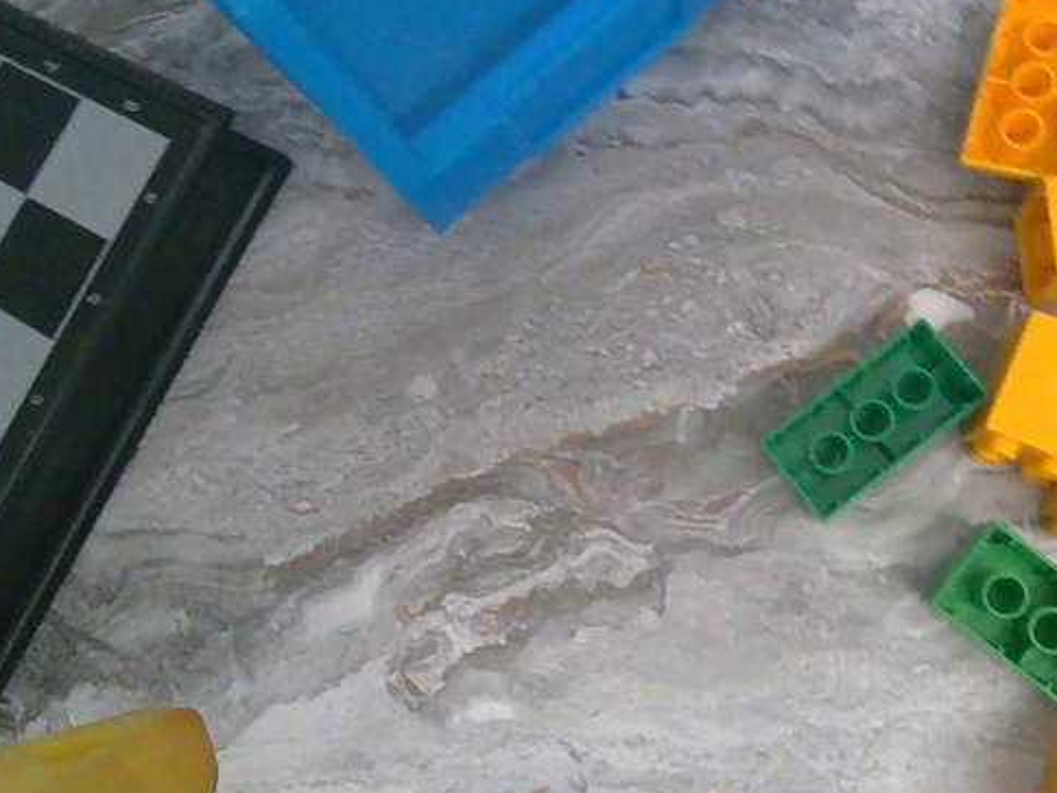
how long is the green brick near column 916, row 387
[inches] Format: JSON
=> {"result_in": 2.5}
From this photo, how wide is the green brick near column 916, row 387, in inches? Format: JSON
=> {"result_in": 1.3}
